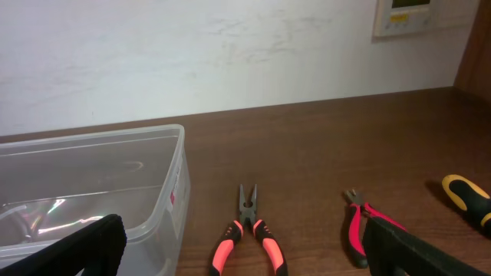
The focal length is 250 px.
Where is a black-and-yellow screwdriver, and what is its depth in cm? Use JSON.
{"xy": [468, 195], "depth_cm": 28.3}
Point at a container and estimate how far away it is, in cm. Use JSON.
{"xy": [77, 179], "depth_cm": 36.5}
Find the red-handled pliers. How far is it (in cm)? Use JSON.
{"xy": [234, 233], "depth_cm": 28.2}
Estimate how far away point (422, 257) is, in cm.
6.5
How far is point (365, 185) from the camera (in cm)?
34.9
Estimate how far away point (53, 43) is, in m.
0.53
